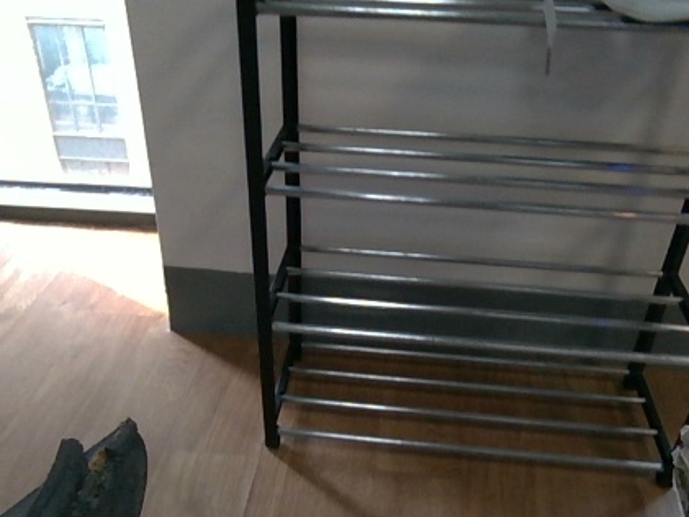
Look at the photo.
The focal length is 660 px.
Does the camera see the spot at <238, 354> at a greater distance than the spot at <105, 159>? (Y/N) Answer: N
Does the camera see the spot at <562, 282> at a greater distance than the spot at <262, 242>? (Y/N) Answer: Y
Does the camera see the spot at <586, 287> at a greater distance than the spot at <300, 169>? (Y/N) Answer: Y
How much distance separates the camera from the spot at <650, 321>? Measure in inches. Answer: approx. 35.7 in
